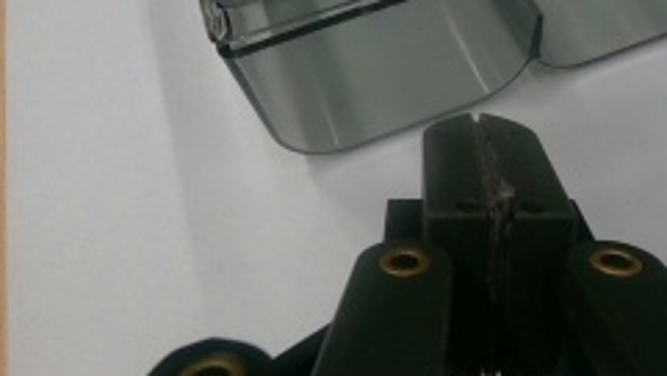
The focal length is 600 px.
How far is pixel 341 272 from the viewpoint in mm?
132

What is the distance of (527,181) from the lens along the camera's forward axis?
0.263 ft

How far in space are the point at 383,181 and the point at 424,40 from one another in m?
0.037

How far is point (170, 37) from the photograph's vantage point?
0.564 feet

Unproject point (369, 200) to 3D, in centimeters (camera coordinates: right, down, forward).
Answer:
(0.9, 0.3, 13.7)

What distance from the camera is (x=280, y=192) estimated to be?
0.143m

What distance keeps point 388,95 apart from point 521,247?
0.197 ft

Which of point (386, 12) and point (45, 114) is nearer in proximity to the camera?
point (386, 12)

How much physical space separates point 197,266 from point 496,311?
0.263ft

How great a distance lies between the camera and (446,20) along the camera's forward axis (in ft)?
0.359

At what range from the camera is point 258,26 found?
102mm

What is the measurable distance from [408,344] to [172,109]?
0.384ft

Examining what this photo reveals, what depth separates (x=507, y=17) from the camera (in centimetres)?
11.4

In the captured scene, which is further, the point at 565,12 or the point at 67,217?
the point at 67,217

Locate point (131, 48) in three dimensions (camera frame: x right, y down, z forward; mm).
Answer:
(-55, -39, 172)

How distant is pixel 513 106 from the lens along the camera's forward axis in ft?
0.455

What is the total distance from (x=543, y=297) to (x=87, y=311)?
103 millimetres

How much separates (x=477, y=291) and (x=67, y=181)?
11.6cm

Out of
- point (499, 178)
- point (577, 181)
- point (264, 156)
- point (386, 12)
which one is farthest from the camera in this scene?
point (264, 156)

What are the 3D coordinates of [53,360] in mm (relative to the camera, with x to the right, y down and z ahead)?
(-57, 36, 137)

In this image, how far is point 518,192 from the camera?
7.8cm

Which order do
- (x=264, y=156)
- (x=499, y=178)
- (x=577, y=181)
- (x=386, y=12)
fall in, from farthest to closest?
(x=264, y=156) → (x=577, y=181) → (x=386, y=12) → (x=499, y=178)

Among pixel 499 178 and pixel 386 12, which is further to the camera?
pixel 386 12
